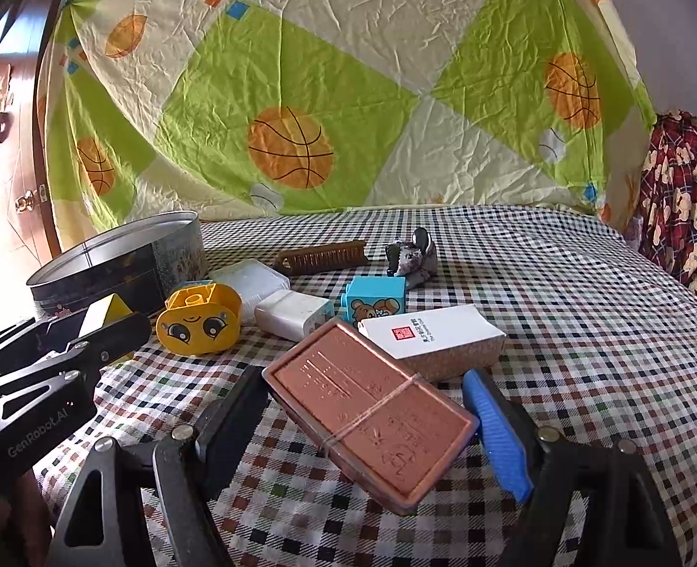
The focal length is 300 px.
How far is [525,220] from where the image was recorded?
0.43m

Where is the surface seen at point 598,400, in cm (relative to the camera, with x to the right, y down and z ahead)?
(14.3, 6.7, 12.1)

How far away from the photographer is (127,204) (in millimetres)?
559

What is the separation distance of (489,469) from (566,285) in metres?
0.23

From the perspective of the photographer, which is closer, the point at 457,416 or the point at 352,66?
the point at 457,416

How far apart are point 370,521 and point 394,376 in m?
0.06

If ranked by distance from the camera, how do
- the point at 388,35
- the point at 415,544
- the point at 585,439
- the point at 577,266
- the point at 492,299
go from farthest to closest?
the point at 388,35, the point at 577,266, the point at 492,299, the point at 585,439, the point at 415,544

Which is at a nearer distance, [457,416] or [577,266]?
[457,416]

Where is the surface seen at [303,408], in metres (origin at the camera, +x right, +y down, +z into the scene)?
(-0.016, 0.043, 0.098)

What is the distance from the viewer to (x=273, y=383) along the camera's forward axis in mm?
106

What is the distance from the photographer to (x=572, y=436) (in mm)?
107

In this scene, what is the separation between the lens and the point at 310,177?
1.721 feet

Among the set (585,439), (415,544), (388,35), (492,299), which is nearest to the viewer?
(415,544)

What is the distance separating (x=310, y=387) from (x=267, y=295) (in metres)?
0.15

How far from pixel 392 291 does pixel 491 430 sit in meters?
0.13

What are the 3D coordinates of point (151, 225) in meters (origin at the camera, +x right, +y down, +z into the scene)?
(-0.331, -0.097, 0.423)

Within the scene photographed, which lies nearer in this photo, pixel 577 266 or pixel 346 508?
pixel 346 508

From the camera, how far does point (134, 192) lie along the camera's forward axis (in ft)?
1.80

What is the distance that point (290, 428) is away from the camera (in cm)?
14.0

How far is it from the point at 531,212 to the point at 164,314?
52.4cm

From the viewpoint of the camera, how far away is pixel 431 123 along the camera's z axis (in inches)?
17.96

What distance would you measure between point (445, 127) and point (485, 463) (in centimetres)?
50.5

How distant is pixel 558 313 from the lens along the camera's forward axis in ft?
0.68
